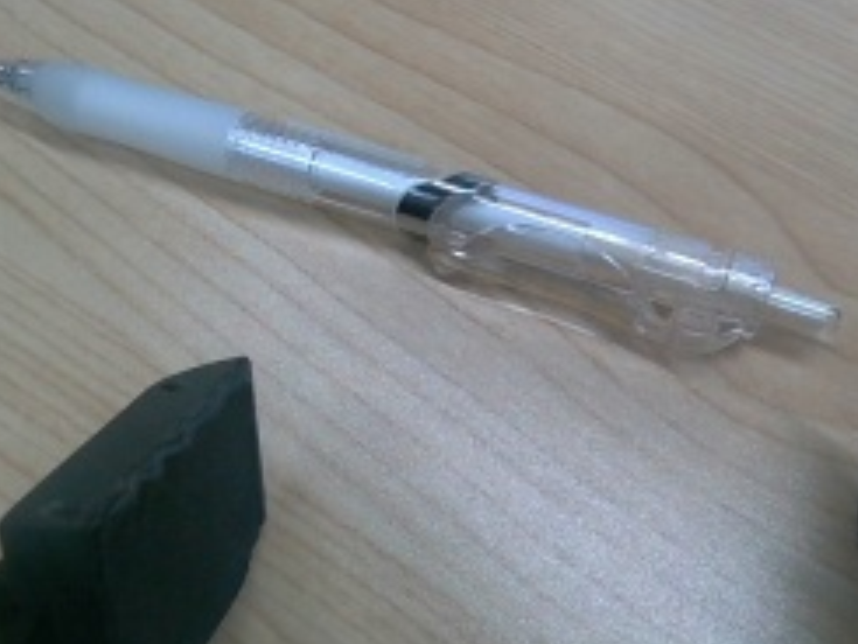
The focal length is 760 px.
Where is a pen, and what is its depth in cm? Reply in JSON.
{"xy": [607, 274], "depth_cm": 11.2}
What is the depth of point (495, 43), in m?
0.146
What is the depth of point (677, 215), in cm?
12.6
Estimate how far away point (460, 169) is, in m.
0.131
